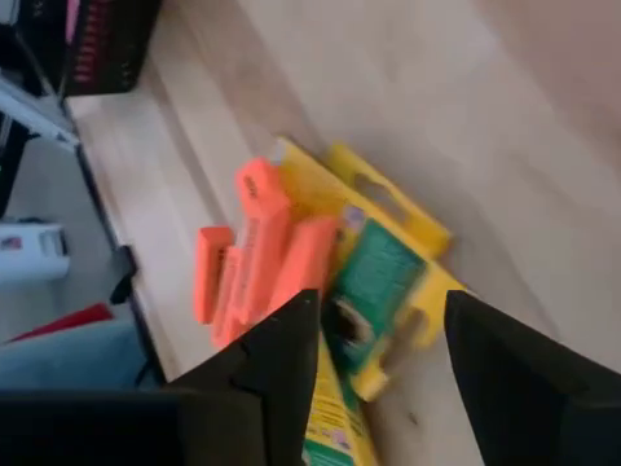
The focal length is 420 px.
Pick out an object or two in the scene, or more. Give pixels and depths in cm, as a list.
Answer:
- card boxes (369, 291): 17.0 cm
- orange sticks (260, 253): 17.7 cm

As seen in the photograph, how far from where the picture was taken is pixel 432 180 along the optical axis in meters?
0.169

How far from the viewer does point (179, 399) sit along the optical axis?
0.039m

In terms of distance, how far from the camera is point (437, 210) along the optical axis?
0.168 meters

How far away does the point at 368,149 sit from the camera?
191 millimetres

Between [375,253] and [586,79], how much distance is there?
94mm

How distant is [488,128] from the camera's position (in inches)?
5.99

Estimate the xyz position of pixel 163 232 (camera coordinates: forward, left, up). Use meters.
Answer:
(0.323, 0.109, 0.000)

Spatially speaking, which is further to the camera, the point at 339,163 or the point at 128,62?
the point at 128,62

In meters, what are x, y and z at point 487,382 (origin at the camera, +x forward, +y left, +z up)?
(0.077, -0.034, -0.028)

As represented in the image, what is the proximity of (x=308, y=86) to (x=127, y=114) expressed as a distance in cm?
20.2

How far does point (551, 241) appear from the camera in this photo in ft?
0.458

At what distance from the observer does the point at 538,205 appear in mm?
142

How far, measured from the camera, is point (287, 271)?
0.579 feet

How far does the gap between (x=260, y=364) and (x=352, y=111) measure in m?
0.151

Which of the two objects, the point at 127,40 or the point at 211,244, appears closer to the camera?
the point at 211,244

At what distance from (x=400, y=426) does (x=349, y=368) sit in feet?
0.130

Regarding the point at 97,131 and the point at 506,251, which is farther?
the point at 97,131
